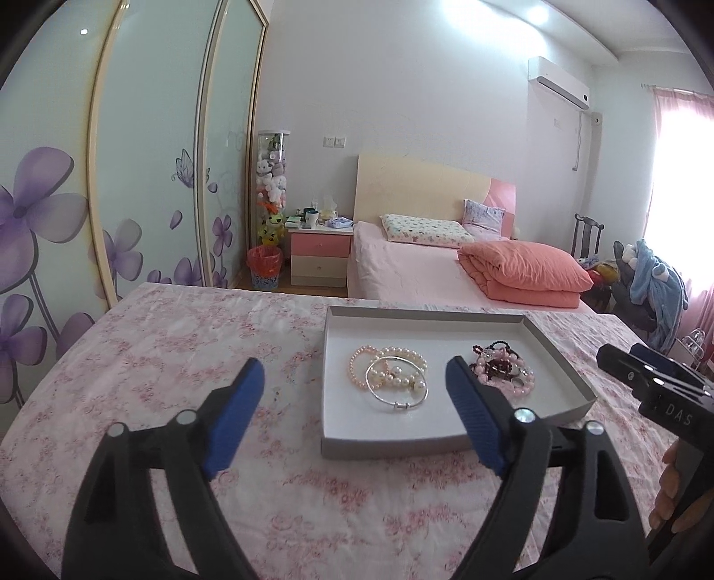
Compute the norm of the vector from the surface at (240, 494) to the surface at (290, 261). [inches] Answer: ~79.1 in.
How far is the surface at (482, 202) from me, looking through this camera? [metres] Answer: ~2.144 m.
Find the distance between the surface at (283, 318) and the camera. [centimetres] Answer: ~38.7 cm.
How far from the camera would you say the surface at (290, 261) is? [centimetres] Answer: ~208.0 cm.
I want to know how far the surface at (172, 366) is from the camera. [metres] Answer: ~0.262 m.
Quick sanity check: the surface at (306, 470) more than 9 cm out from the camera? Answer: Yes.
